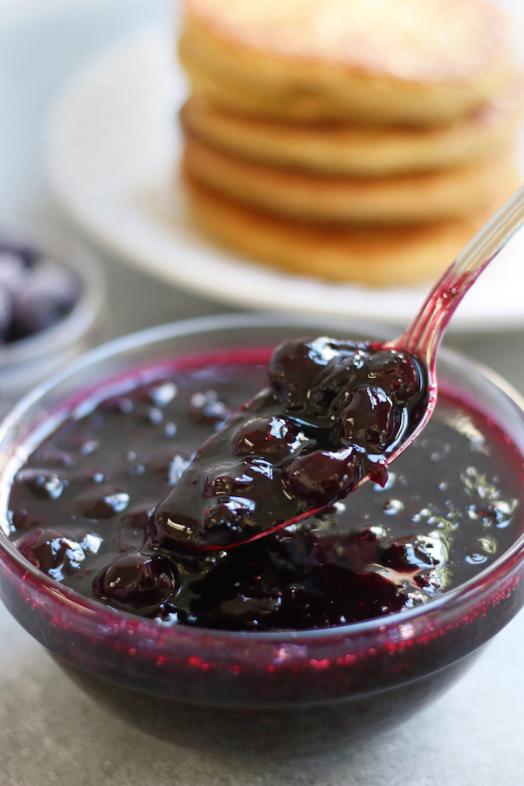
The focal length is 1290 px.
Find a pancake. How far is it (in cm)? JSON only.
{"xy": [352, 191], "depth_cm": 38.6}
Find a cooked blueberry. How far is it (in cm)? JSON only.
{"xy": [136, 582], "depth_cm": 22.2}
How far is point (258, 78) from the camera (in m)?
0.381
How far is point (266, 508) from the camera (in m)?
0.227
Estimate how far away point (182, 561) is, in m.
0.230
